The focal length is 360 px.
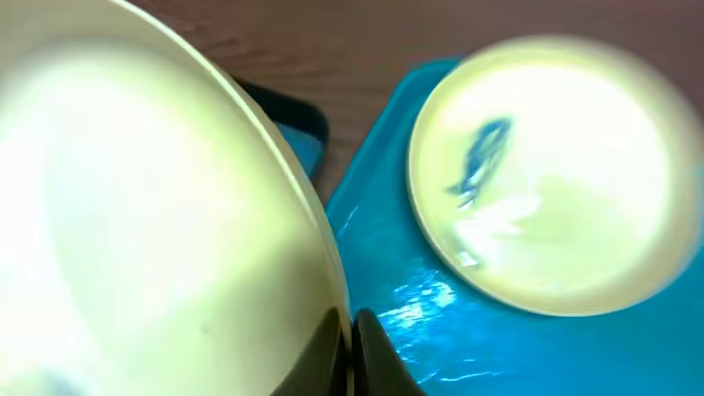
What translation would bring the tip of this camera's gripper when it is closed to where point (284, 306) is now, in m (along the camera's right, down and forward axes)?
(-0.018, -0.003, 0.008)

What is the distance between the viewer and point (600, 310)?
213mm

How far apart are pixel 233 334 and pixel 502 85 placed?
236 millimetres

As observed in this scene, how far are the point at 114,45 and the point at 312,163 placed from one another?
16.1cm

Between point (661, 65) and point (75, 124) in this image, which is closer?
point (75, 124)

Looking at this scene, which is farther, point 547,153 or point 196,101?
point 547,153

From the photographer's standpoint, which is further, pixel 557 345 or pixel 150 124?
pixel 557 345

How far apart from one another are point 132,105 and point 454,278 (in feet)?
0.656

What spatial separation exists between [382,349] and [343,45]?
0.275m

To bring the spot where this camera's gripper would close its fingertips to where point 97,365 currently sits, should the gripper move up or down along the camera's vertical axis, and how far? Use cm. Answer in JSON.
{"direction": "down", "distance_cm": 2.9}

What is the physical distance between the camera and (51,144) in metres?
0.117

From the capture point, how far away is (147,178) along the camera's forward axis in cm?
11.2

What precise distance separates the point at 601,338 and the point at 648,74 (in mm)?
200

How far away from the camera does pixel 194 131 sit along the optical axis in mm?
103

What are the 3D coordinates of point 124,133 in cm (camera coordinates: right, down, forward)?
(-7.0, -2.0, 11.0)

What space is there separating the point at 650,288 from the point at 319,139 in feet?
0.757

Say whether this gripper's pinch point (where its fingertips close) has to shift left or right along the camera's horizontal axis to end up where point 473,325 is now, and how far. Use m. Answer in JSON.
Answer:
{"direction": "right", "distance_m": 0.078}

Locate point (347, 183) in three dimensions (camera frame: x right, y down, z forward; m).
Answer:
(-0.001, -0.009, 0.249)

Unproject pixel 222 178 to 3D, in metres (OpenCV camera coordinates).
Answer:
(-0.036, -0.005, 0.103)

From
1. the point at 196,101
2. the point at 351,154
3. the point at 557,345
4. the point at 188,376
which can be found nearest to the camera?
the point at 196,101

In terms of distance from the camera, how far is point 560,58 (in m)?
0.249

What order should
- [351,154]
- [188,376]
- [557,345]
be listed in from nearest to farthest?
1. [188,376]
2. [557,345]
3. [351,154]

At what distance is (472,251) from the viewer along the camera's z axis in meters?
0.234

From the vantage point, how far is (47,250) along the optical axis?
0.422ft

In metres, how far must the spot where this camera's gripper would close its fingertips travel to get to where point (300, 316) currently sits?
0.015

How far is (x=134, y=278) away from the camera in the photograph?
122 millimetres

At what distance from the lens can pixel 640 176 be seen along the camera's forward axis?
22.9cm
